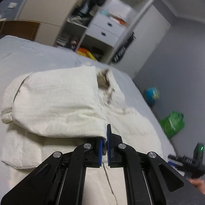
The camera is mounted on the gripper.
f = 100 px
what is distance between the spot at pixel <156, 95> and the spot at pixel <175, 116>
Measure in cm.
The distance of the spot at pixel <156, 95> from the spot at pixel <175, 116> is about 47.4 centimetres.
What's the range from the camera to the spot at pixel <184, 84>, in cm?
The camera sees the spot at pixel <184, 84> at a depth of 115.4 centimetres.
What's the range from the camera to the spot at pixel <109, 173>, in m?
Seen from the camera, the spot at pixel <109, 173> lies at a depth of 0.200 metres.
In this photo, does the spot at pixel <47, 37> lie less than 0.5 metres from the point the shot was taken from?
nope
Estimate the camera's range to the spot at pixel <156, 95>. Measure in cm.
The spot at pixel <156, 95> is at a depth of 137.4 centimetres.
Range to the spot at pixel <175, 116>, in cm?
Along the camera's viewing axis, the spot at pixel <175, 116> is 111.2 centimetres out.
